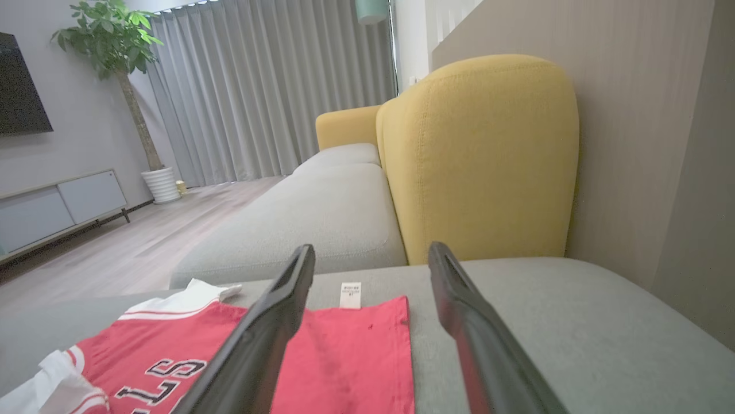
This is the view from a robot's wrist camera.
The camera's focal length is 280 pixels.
### Tell me the distance from the camera to the spot at (506, 171). (in cm) Tell me briefly.
I'd say 49.0 cm.

### Is the spot at (466, 106) in front of the spot at (75, 389), as seen from the camera? True or false?
False.

### depth from camera for the spot at (453, 268)
(in cm) Tell me briefly.
Around 9.6 cm.

